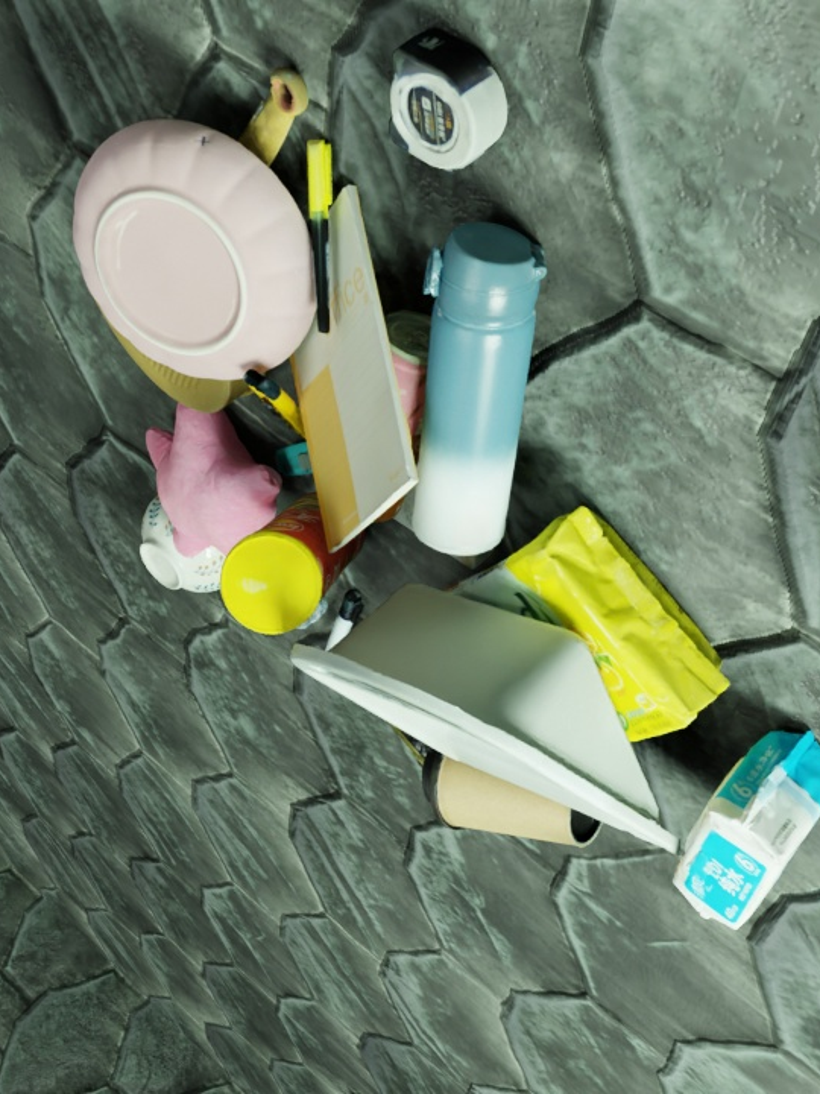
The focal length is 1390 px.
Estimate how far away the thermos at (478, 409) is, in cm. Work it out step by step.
Edge pixels: (495, 223), (443, 554)
Actual size parallel to the image plane ≈ 21.1 cm
Size in pixels = √((495 - 443)² + (554 - 223)²) = 335 px
Distance = focal length × actual size / size in pixels = 1390 × 21.1 / 335 = 87.5 cm
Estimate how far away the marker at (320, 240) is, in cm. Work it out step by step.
Edge pixels: (320, 139), (320, 332)
Actual size parallel to the image plane ≈ 12.6 cm
Size in pixels = 332 - 139 = 193 px
Distance = focal length × actual size / size in pixels = 1390 × 12.6 / 193 = 90.7 cm
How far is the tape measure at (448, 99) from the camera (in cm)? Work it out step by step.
Edge pixels: (446, 30), (446, 171)
Actual size parallel to the image plane ≈ 7.9 cm
Size in pixels = 171 - 30 = 141 px
Distance = focal length × actual size / size in pixels = 1390 × 7.9 / 141 = 77.9 cm
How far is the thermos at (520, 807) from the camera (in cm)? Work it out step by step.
Edge pixels: (421, 763), (595, 836)
Actual size parallel to the image plane ≈ 15.7 cm
Size in pixels = √((595 - 421)² + (836 - 763)²) = 189 px
Distance = focal length × actual size / size in pixels = 1390 × 15.7 / 189 = 115.5 cm
